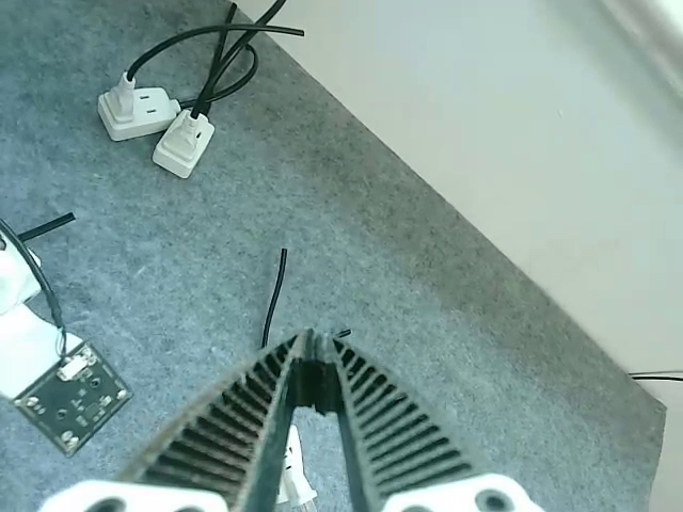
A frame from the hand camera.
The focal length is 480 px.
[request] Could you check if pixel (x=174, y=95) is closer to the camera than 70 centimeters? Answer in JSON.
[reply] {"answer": true}
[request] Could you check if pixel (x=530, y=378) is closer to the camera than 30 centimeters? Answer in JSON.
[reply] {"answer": false}
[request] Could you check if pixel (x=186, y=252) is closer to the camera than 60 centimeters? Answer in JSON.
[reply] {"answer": true}
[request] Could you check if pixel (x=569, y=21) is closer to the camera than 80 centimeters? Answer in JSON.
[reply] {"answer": true}
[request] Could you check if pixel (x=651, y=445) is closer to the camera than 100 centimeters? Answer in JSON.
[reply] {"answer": true}
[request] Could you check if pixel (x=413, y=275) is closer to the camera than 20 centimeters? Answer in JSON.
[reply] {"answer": false}
